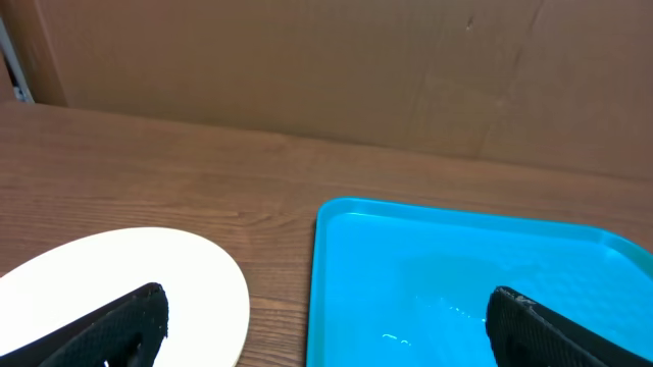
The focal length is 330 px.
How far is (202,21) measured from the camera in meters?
0.523

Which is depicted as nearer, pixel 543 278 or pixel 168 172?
pixel 543 278

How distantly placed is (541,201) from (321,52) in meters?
0.423

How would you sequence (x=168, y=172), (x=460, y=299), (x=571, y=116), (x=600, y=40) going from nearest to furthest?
(x=460, y=299)
(x=168, y=172)
(x=600, y=40)
(x=571, y=116)

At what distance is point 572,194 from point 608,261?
7.23 inches

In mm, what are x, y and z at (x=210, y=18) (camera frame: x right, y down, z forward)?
(-184, -261, 519)

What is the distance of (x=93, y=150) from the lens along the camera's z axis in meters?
0.477

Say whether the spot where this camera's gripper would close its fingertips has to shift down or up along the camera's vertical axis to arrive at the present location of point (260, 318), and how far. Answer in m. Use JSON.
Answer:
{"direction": "down", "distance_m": 0.078}

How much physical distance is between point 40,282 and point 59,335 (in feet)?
0.844

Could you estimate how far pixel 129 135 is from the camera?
53.4cm

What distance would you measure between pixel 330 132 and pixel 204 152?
0.224 m

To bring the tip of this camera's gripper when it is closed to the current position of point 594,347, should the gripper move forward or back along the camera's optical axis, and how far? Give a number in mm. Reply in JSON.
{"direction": "back", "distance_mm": 34}

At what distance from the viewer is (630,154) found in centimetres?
62.3

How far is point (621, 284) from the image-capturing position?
36.8 centimetres

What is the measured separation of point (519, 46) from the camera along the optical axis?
526 millimetres

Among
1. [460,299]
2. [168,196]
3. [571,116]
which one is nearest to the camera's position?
[460,299]

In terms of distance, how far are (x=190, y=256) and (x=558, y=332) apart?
0.289m

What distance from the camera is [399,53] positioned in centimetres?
53.5

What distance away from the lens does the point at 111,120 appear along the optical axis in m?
0.570

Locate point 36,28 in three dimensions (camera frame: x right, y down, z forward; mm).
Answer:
(-492, -264, 554)

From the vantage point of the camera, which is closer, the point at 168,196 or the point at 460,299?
the point at 460,299

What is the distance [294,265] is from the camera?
33.2cm

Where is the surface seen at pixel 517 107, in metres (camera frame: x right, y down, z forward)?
(0.334, -0.135, 0.579)

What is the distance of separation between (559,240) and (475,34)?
12.93 inches

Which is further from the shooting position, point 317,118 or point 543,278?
point 317,118

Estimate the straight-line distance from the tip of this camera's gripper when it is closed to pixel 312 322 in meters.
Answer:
0.183

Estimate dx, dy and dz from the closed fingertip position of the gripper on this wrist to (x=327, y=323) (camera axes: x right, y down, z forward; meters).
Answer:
(0.000, 0.083, 0.181)
